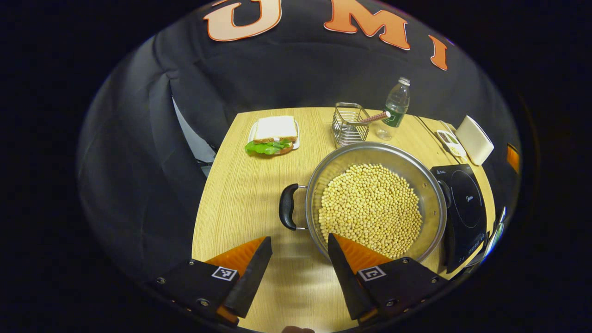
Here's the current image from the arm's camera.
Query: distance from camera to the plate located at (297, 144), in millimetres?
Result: Approx. 365 mm.
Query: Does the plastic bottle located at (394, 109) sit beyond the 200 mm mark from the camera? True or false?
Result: True.
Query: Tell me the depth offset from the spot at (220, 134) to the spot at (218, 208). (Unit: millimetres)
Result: Approx. -373 mm.
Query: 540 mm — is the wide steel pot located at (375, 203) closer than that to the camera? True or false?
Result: True.
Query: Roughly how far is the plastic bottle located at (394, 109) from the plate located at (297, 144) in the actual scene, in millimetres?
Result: Approx. 278 mm.
